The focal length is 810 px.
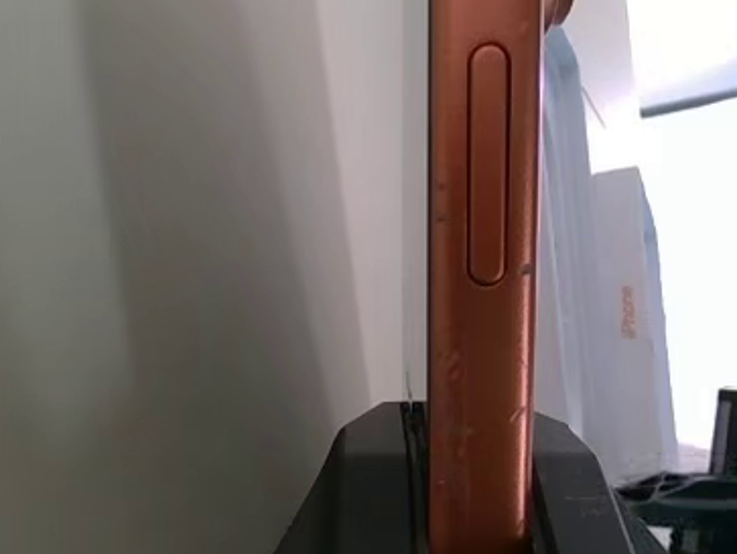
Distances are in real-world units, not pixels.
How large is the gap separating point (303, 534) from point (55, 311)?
0.05 metres

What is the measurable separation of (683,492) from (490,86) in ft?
0.78

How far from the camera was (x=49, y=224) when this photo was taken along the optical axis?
3.90 inches

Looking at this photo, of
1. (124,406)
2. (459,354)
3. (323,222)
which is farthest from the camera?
(323,222)

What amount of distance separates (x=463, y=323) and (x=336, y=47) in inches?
5.22

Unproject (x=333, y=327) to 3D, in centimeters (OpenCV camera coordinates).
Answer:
(-0.7, 1.0, 16.0)

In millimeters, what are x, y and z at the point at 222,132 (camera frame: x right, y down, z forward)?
(-24, -24, 137)

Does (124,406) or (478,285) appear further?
(124,406)

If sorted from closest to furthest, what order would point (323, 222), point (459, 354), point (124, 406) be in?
point (459, 354), point (124, 406), point (323, 222)

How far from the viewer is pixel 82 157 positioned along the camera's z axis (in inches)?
4.19

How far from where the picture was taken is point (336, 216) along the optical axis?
17.1cm

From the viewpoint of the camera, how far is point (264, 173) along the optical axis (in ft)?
0.48

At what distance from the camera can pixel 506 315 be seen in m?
0.07

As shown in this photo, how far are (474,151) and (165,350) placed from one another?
6.0cm

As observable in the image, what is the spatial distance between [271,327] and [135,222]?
0.111 feet

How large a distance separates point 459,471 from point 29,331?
0.06 meters

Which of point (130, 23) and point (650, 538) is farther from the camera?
point (130, 23)

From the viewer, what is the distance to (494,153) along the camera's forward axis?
68mm

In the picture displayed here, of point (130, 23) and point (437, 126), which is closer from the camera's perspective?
point (437, 126)

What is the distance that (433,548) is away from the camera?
0.213 feet

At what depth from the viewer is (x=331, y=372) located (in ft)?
0.51

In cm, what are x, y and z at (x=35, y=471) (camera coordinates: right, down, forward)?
(-3.7, 2.2, 8.8)

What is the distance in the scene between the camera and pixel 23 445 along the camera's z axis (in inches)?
3.44
